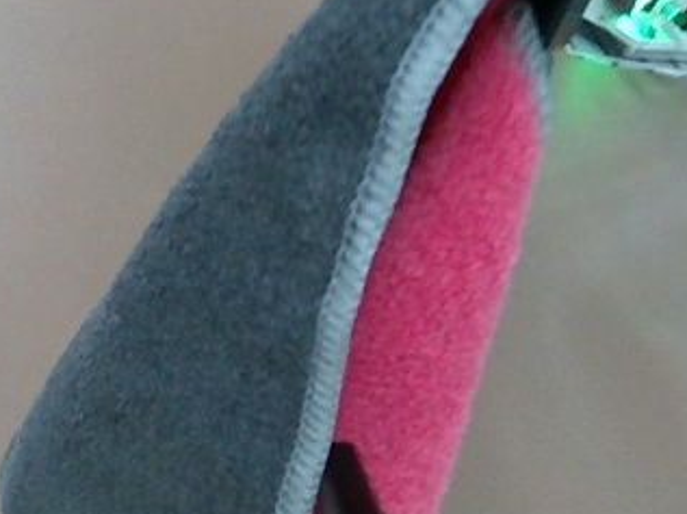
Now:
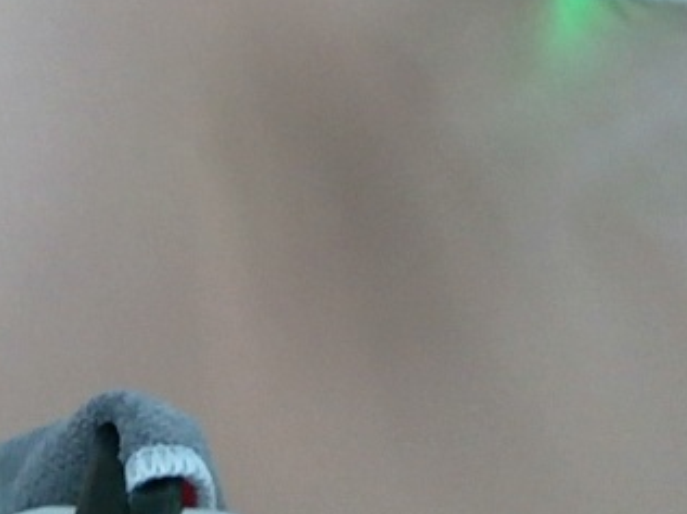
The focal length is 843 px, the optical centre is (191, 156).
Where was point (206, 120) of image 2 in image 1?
[181, 159]
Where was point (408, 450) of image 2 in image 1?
out of view
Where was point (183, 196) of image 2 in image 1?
hidden
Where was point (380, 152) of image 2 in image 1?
hidden
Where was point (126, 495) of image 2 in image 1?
on the gripper
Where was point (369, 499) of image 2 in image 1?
out of view
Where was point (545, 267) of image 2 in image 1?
[532, 370]
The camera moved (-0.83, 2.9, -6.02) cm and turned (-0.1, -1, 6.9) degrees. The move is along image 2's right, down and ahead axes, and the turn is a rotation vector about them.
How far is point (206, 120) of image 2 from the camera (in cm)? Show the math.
Same point in image 1: (181, 159)
Lens distortion: small
With the camera's turn undone = (181, 159) rotated by (0.1, 1, -6.9) degrees = (196, 158)
Parallax in y = 158 - 120 = 38 px
Pixels from centre = 158 - 156 = 2 px
Depth = (focal length * move down - pixels from centre * move ahead) / parallax = (843 * 2.9 - 2 * (-6.02)) / 38 = (2444.7 - (-12.04)) / 38 = 2456.74 / 38 = 64.7 cm
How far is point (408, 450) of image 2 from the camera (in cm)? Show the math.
Same point in image 1: out of view, so can't triangulate
Estimated depth: about 46.4 cm
